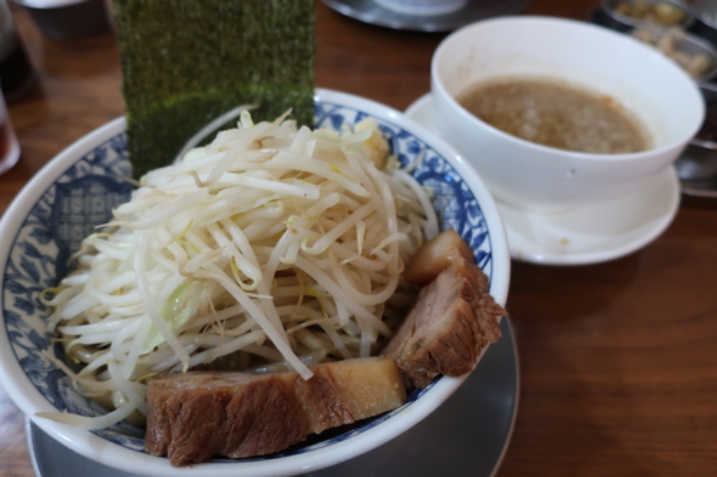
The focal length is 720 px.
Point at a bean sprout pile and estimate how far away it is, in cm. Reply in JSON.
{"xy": [244, 261], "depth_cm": 26.4}
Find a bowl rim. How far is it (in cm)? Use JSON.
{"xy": [551, 26], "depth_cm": 43.2}
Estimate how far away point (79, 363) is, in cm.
27.9
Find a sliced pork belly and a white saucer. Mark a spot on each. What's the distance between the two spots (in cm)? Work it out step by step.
Sliced pork belly: pixel (263, 407), depth ≈ 24.0 cm
White saucer: pixel (584, 224), depth ≈ 36.9 cm
Offset in the image plane ≈ 16.1 cm
Depth offset = 36.9 - 24.0 = 12.9 cm
Distance = sqrt(offset in the image plane^2 + depth offset^2) = sqrt(16.1^2 + 12.9^2) = 20.6 cm
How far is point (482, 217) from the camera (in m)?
0.29
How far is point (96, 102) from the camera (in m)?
0.45
